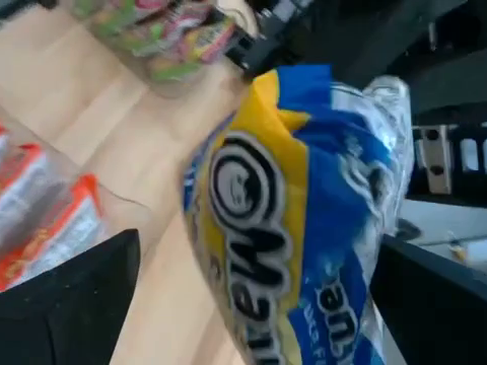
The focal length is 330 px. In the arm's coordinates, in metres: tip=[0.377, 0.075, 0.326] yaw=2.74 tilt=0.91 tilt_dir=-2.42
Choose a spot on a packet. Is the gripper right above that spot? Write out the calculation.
Packet: at (294, 203)
Going straight down, the gripper lands at: (253, 240)
Error right in the image ≈ -0.012 m, ignoring height (the point only appears right of the landing spot because of the viewpoint)
Error up in the image ≈ -0.002 m
Image right, in the arm's axes = (cos(yaw), sin(yaw)) = (cos(2.74), sin(2.74)) = (-0.920, 0.391)
Image up, in the arm's axes = (-sin(yaw), cos(yaw)) = (-0.391, -0.920)
Move = error right * image right + error up * image up = -0.012 * (-0.920, 0.391) + (-0.002) * (-0.391, -0.920) = (0.012, -0.003) m
Target = tip + move = (0.377, 0.075) + (0.012, -0.003) = (0.389, 0.072) m
Distance to move = sqrt(0.012^2 + (-0.003)^2) = 0.012 m
Lined up (within 0.02 m)? 0.012 < 0.02, so yes
